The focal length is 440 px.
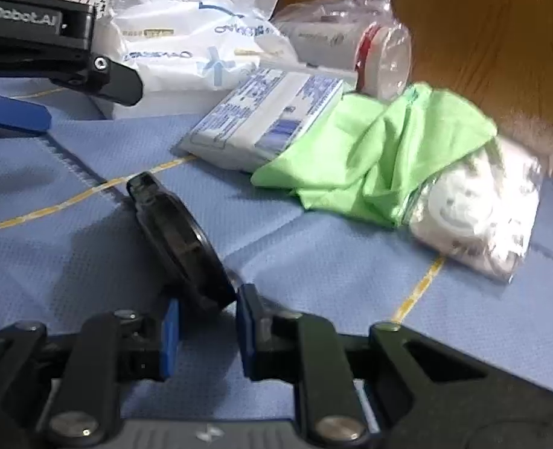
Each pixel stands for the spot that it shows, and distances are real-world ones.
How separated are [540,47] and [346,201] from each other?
13.53 inches

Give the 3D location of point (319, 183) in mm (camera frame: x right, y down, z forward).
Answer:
(24, -22, 244)

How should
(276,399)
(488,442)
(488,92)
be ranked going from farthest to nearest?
1. (488,92)
2. (276,399)
3. (488,442)

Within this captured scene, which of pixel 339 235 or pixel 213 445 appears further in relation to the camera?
pixel 339 235

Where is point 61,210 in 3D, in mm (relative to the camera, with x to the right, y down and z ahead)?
(-103, -6, 200)

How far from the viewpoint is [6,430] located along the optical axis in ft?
0.16

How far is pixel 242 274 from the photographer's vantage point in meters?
0.19

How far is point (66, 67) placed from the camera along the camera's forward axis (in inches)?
5.90

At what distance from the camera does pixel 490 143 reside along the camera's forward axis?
0.26m

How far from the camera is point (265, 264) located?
0.20m

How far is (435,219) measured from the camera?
0.747 ft

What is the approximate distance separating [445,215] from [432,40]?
322 millimetres

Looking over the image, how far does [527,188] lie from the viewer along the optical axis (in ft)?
0.77

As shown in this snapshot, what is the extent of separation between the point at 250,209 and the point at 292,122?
61mm

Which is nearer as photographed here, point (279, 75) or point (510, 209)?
point (510, 209)

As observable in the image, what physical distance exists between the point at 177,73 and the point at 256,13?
0.10 metres

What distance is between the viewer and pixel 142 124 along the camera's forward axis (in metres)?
0.28

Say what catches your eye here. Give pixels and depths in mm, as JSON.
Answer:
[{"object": "flat white-and-blue tissue packet", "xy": [259, 118], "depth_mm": 264}, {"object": "blue checked tablecloth", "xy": [24, 236], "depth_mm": 179}]
